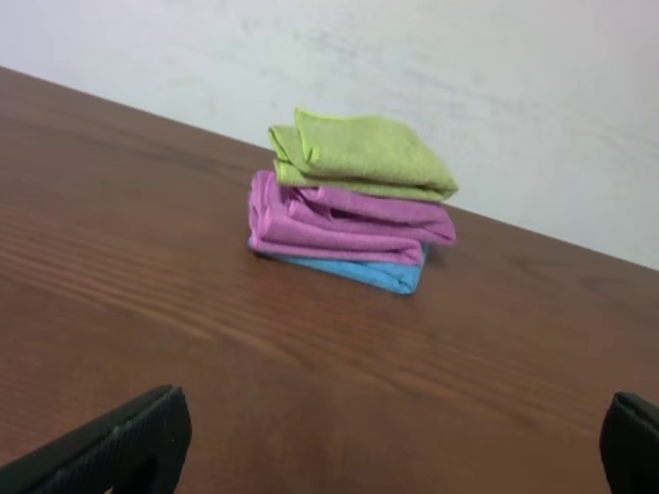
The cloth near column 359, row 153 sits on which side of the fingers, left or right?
For the cloth near column 359, row 153, it's left.
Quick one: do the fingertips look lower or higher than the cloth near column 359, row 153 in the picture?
In the picture, the fingertips appear lower than the cloth near column 359, row 153.
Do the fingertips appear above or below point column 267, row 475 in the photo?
In the photo, the fingertips are above point column 267, row 475.
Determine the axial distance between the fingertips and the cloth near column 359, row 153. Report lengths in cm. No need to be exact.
About 31 cm along the axis.
